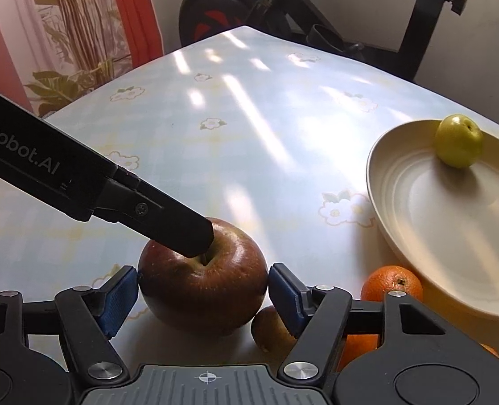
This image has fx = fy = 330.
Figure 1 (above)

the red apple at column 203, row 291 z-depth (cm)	12.2
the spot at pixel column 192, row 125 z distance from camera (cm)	33.2
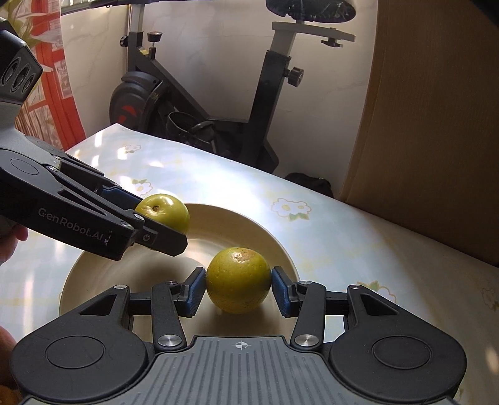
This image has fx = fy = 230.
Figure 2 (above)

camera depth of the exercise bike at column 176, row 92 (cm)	71.6
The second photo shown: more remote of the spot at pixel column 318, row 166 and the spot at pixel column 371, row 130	spot at pixel column 318, row 166
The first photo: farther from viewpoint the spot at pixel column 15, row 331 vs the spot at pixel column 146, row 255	spot at pixel column 146, row 255
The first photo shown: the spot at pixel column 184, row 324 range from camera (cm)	12.7
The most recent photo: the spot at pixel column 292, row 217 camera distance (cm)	25.6
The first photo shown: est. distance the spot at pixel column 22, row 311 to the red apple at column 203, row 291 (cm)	6.7
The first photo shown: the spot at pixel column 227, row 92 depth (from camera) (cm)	37.7
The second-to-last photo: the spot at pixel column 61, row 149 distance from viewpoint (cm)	7.7
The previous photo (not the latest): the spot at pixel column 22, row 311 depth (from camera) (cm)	7.0
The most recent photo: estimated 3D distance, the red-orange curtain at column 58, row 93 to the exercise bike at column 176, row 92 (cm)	43.9
